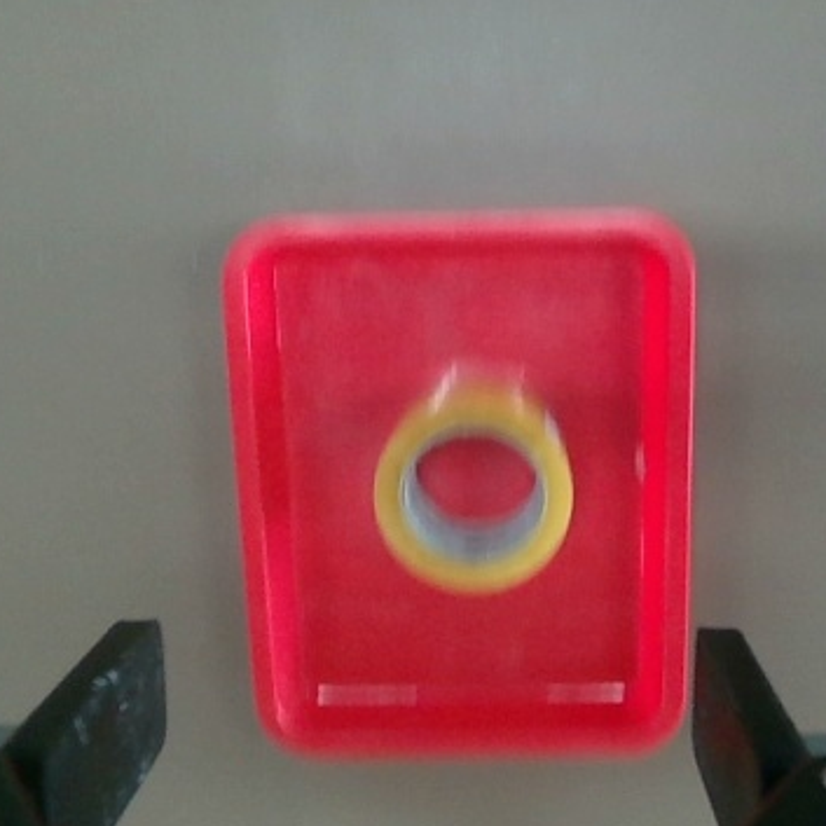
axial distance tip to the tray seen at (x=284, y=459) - 38.6 centimetres
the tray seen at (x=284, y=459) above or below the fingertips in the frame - above
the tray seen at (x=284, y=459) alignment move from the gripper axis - 11.6 centimetres to the left, 7.1 centimetres down
